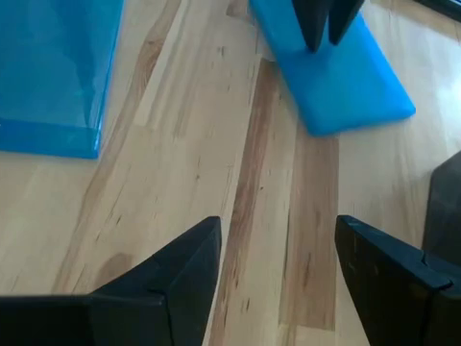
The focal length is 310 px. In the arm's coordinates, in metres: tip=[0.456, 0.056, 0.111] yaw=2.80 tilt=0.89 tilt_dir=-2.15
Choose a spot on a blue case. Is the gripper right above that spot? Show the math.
Blue case: pixel (28, 48)
Where the gripper would land: (220, 281)
Offset right in the picture: about -0.152 m
Offset up in the picture: about 0.146 m
Picture right, in the arm's axes = (cos(yaw), sin(yaw)) = (cos(2.80), sin(2.80)) = (-0.942, 0.335)
Picture up, in the arm's axes = (-sin(yaw), cos(yaw)) = (-0.335, -0.942)
Move = offset right * picture right + offset up * picture up = -0.152 * (-0.942, 0.335) + 0.146 * (-0.335, -0.942) = (0.094, -0.188) m
New position = tip + move = (0.456, 0.056) + (0.094, -0.188) = (0.550, -0.132) m
Length of the move = sqrt(0.094^2 + (-0.188)^2) = 0.210 m
Lined up (within 0.02 m)? 0.210 >= 0.02, so no
